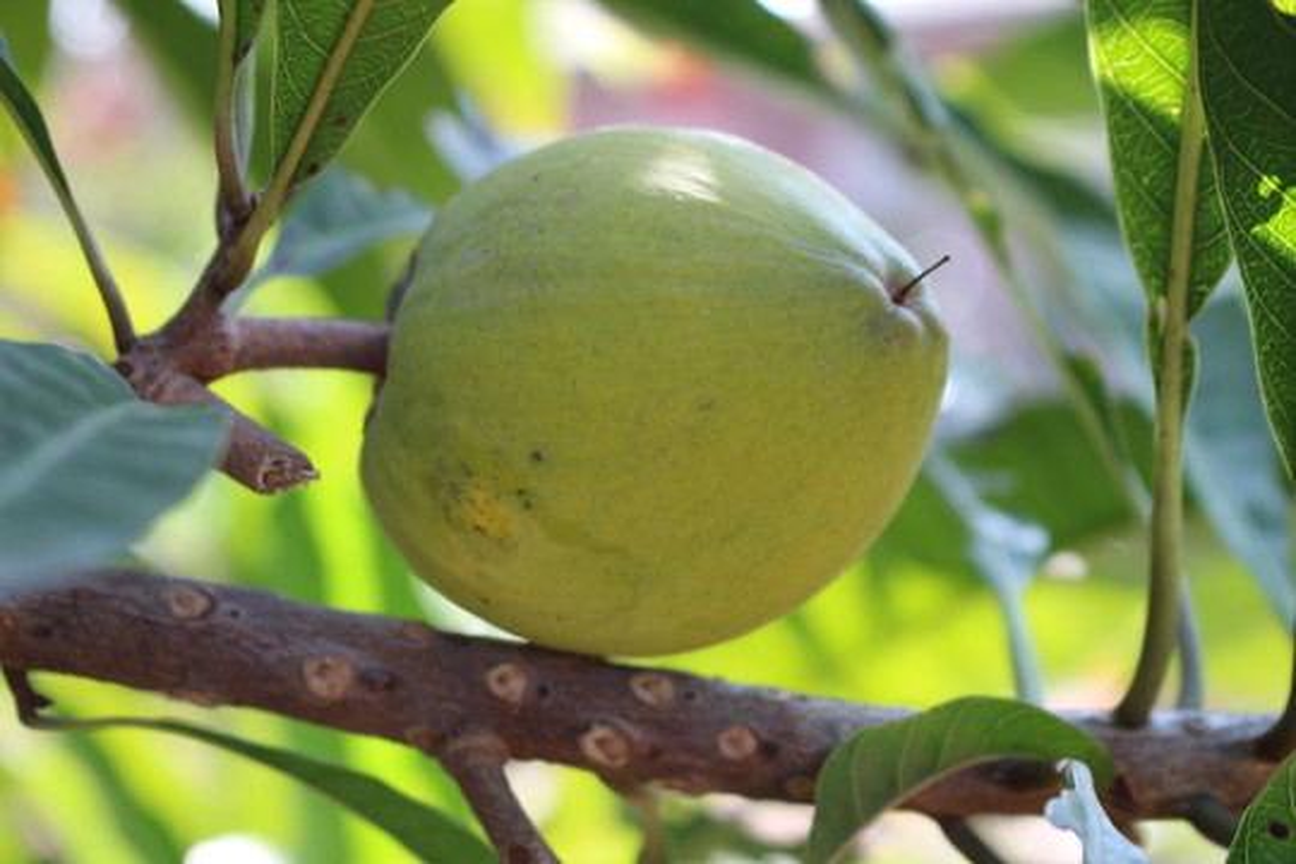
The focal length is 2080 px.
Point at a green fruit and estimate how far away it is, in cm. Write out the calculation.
Location: (651, 392)
Endpoints: (373, 498), (920, 286)
Apparent span = √((920 - 373)² + (498 - 286)²) = 587 px
Physical span ≈ 8.3 cm
Distance = focal length × physical span / apparent span = 2080 × 8.3 / 587 = 29.4 cm
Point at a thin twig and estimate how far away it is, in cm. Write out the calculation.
Location: (243, 440)
Endpoints: (164, 380), (301, 486)
Apparent span = √((301 - 164)² + (486 - 380)²) = 173 px
Physical span ≈ 2.3 cm
Distance = focal length × physical span / apparent span = 2080 × 2.3 / 173 = 27.7 cm
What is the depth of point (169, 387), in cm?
29.6
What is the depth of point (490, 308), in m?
0.29
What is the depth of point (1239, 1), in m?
0.29
